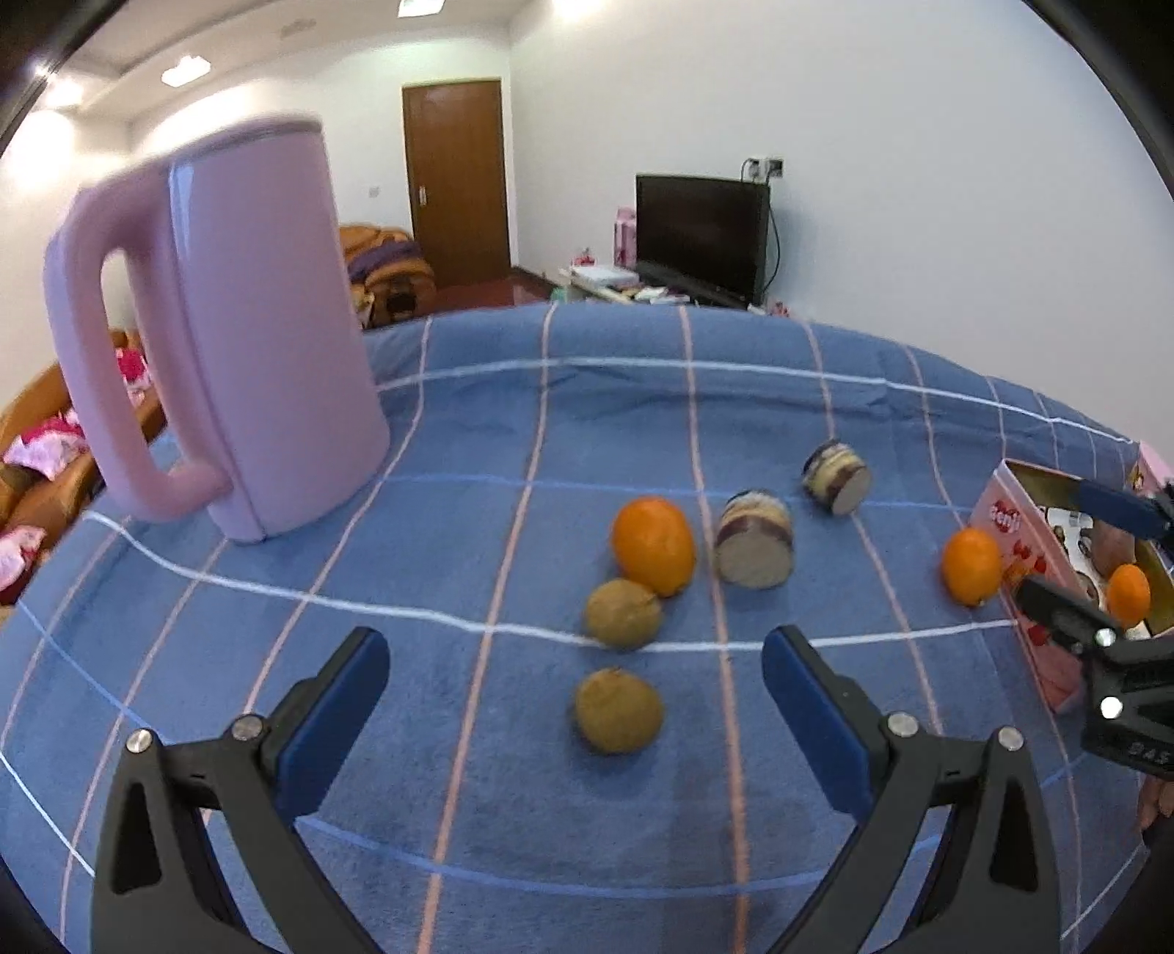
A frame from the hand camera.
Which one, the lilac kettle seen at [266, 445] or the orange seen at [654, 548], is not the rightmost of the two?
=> The lilac kettle
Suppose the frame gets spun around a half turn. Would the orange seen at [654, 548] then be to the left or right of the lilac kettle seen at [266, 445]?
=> Left
